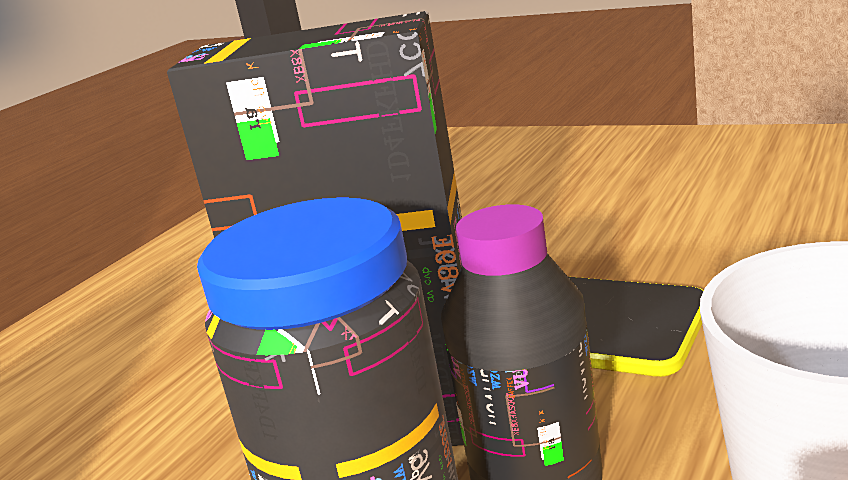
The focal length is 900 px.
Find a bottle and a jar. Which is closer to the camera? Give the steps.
Bottle: pixel (519, 354), depth ≈ 30.0 cm
Jar: pixel (326, 345), depth ≈ 23.5 cm
Compare the depths: 23.5 < 30.0
Closer to the camera: jar
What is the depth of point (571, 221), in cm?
56.7
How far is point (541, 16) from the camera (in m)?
4.676
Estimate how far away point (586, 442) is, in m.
0.325
